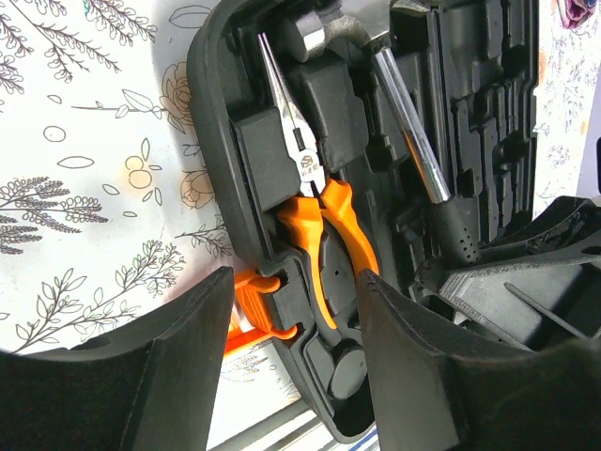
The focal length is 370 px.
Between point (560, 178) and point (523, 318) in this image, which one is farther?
point (560, 178)

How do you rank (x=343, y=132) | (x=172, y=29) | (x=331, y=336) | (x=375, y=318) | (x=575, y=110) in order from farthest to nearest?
(x=575, y=110) → (x=331, y=336) → (x=343, y=132) → (x=172, y=29) → (x=375, y=318)

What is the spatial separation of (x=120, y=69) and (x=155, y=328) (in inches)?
4.01

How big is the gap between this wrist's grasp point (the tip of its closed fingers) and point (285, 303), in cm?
2.4

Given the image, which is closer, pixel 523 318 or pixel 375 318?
pixel 375 318

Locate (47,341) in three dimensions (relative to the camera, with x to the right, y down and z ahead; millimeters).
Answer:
(-96, 42, 135)

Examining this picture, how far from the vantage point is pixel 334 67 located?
0.551 feet

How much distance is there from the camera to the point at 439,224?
0.192 m

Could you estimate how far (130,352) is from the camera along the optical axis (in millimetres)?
66

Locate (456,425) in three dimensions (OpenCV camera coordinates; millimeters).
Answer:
(26, 33, 61)

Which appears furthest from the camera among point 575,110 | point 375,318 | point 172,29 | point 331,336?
point 575,110

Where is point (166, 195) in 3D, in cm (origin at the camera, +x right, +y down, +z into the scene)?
(-5.8, -1.5, 15.5)

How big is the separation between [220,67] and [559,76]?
1.521ft

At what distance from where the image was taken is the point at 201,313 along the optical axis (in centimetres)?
10.3

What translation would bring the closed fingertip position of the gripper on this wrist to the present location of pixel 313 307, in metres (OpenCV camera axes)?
(0.009, 0.021, 0.036)

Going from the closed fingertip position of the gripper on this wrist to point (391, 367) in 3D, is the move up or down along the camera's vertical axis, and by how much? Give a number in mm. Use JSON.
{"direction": "down", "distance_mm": 18}

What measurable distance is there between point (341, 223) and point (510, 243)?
0.104 metres

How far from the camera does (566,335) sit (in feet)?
0.621

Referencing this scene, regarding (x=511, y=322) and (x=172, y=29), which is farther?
(x=511, y=322)

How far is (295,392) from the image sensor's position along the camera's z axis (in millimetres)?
232

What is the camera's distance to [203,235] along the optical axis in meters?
0.169

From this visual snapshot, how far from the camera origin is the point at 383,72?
6.75 inches

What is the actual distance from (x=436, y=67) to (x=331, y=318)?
0.518 feet

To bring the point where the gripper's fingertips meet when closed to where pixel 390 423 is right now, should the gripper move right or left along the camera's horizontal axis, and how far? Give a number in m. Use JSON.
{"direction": "right", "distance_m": 0.027}

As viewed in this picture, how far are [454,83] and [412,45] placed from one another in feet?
0.224

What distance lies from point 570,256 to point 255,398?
0.609ft

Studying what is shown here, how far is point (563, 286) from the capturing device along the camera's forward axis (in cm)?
18.9
